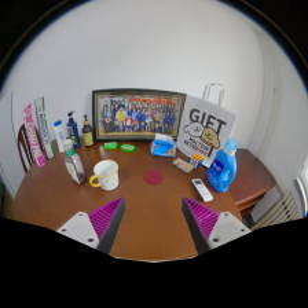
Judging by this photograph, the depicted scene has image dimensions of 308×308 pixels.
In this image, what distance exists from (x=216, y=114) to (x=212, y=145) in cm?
15.8

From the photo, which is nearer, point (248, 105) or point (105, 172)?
point (105, 172)

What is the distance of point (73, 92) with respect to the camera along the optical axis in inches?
23.53

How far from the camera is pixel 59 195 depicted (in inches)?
14.30

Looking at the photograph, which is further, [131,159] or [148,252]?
[131,159]

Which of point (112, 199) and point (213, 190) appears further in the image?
point (213, 190)

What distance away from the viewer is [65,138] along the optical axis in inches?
23.65

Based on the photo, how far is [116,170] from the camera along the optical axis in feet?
1.391

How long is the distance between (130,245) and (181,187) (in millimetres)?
328

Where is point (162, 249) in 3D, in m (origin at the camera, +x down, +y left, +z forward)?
(0.296, -0.025, 0.278)

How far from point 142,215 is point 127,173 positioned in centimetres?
21.9

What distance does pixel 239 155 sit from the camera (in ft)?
3.419

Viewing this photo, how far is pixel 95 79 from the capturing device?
1.944ft

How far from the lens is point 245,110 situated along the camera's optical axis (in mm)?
897

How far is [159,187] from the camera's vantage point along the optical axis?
19.52 inches

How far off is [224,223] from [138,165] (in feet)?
1.786

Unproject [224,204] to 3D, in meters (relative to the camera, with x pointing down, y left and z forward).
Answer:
(0.226, -0.311, 0.430)
